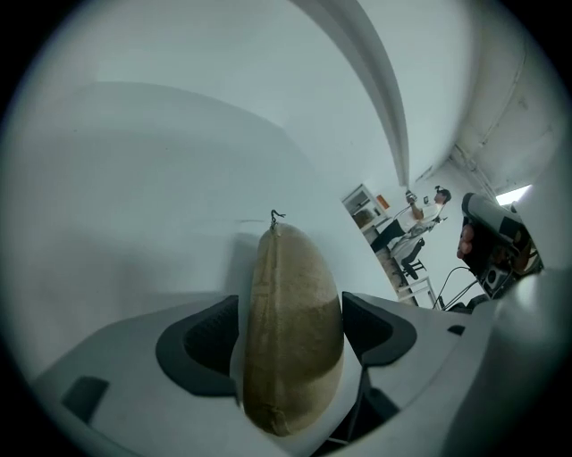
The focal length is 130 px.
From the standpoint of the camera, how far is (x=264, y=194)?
0.26 meters

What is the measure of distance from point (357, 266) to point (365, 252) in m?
0.10

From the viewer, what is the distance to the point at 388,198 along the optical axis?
3072 mm

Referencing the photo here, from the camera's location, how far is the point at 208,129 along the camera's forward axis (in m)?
0.28

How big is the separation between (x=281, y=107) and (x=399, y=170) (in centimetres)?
242.0

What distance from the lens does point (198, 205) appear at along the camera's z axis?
0.536 feet

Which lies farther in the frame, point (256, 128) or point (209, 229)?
point (256, 128)

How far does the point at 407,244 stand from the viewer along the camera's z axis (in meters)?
2.89

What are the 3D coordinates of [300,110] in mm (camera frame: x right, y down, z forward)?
(59, -707, 648)

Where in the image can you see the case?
(291, 321)

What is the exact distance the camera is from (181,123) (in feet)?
0.75

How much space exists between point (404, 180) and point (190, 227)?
12.464 feet

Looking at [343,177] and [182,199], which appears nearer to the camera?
[182,199]

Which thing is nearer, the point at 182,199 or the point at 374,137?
the point at 182,199

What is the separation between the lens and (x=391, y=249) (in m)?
3.24

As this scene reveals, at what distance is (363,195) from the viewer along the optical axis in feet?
7.44

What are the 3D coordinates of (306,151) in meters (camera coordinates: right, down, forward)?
(0.120, -0.609, 0.966)

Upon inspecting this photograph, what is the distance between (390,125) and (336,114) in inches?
28.00
